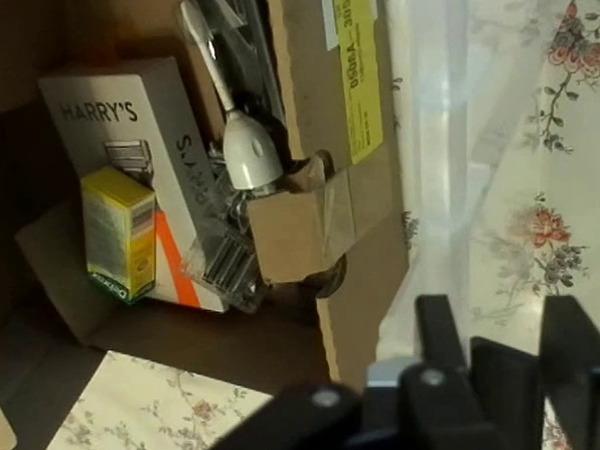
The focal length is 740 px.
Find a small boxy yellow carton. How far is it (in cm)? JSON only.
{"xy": [115, 232], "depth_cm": 54.1}
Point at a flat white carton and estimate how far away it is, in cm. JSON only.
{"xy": [106, 112], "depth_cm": 51.9}
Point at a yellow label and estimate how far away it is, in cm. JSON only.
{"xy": [359, 77], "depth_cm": 42.7}
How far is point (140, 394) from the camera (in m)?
0.735
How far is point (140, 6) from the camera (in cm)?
51.3
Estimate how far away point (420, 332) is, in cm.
15.2
